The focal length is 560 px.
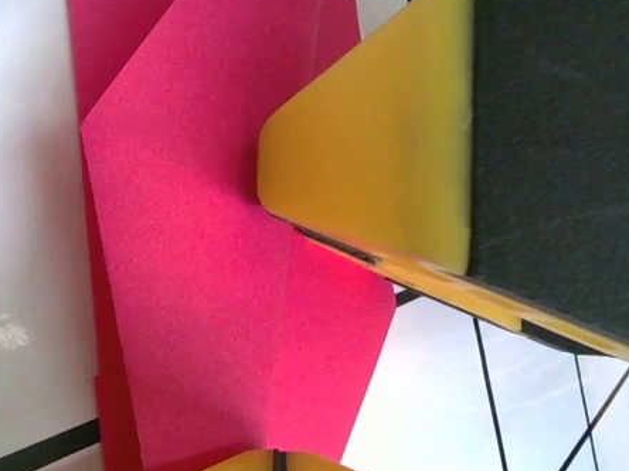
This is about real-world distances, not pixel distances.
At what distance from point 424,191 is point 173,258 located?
51 millimetres

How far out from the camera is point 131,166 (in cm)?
9.7

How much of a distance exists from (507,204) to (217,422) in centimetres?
6.6

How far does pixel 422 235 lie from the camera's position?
2.58 inches

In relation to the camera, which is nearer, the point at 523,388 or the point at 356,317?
the point at 356,317

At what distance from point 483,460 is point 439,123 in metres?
0.162

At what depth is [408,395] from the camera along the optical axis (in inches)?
6.42

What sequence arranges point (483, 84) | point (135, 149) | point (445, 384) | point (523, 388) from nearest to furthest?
point (483, 84) < point (135, 149) < point (445, 384) < point (523, 388)

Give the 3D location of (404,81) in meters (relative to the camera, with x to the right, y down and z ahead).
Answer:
(0.011, -0.018, 0.070)

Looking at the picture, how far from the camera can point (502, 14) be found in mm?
64

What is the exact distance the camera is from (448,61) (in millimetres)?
66

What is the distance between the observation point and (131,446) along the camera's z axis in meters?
0.092

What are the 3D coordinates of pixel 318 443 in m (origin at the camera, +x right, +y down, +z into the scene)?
(0.001, 0.047, 0.123)

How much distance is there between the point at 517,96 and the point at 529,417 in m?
0.197

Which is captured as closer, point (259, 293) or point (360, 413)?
point (259, 293)

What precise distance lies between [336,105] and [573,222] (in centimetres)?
3.4

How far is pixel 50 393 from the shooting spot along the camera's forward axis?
0.085 meters

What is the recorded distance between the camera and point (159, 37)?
10.6 centimetres

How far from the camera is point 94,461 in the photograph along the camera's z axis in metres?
0.088

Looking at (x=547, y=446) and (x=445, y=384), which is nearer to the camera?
(x=445, y=384)

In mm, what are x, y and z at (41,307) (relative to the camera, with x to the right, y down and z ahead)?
(-44, 12, 86)

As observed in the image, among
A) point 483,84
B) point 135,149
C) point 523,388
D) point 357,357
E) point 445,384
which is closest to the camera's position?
point 483,84
